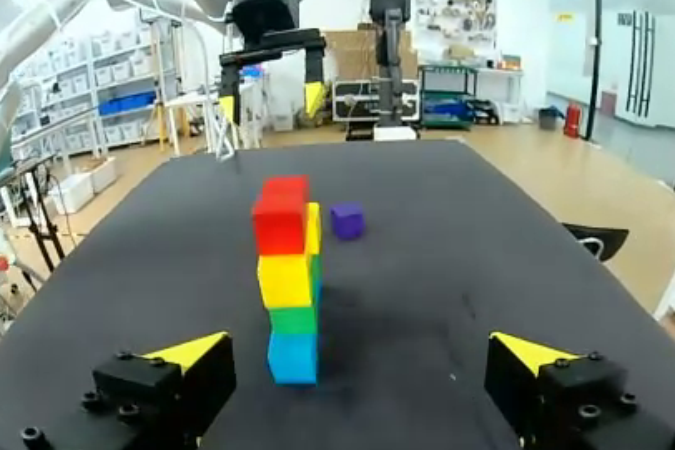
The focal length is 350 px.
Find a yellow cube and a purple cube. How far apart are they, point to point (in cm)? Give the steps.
Yellow cube: at (286, 286), depth ≈ 21.1 cm
Purple cube: at (346, 215), depth ≈ 39.7 cm
Gap in the image plane ≈ 5.1 cm
Depth gap = 39.7 − 21.1 = 18.6 cm
Straight-line distance = √(gap in the image plane² + depth gap²) = √(5.1² + 18.6²) = 19.3 cm
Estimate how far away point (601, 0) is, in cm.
310.5
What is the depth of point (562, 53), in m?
4.085
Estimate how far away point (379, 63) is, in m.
2.544
